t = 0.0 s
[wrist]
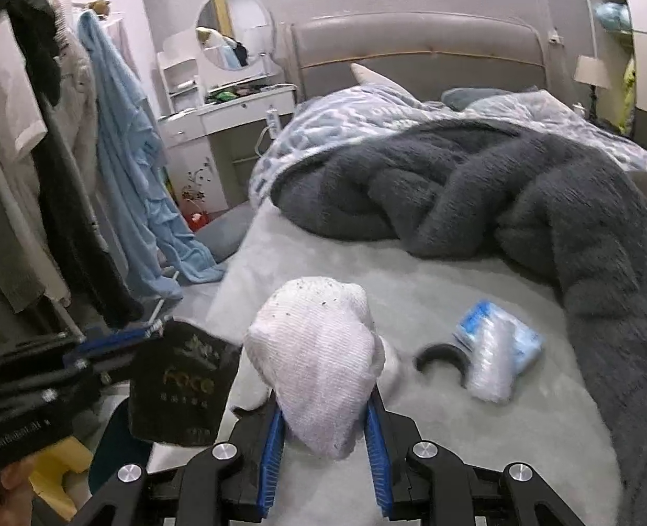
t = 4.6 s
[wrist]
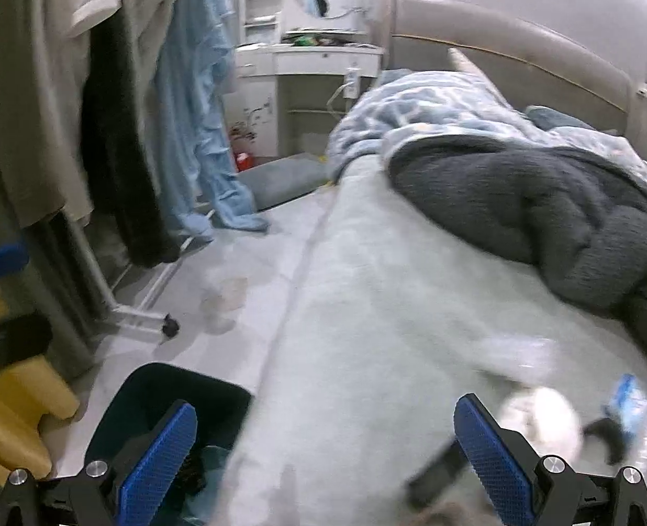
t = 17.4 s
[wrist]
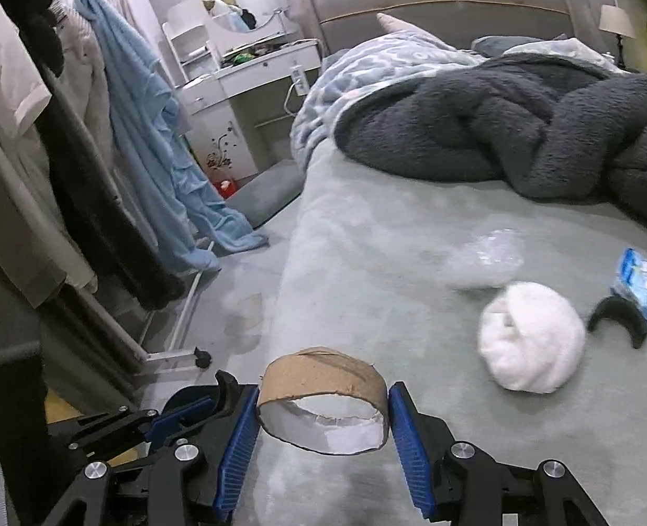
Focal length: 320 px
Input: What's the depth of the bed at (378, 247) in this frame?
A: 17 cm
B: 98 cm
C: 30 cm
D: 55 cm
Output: C: 30 cm
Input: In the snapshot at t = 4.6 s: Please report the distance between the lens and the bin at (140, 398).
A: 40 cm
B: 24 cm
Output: A: 40 cm
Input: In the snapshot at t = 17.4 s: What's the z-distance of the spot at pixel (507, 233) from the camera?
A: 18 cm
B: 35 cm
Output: A: 18 cm
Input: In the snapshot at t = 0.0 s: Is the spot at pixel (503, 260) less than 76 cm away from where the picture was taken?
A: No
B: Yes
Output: B: Yes
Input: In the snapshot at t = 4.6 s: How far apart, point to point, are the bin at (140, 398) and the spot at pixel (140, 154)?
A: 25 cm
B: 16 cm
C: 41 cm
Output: C: 41 cm
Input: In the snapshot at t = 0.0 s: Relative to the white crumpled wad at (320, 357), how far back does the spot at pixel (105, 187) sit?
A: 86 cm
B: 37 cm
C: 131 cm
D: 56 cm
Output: A: 86 cm
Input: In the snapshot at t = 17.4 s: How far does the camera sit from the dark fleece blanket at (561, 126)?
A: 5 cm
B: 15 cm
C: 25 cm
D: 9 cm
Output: C: 25 cm
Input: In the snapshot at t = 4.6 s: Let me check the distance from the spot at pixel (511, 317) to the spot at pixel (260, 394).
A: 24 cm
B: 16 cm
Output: A: 24 cm
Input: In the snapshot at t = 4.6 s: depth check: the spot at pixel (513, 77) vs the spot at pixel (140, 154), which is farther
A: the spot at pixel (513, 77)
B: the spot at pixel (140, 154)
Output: A: the spot at pixel (513, 77)
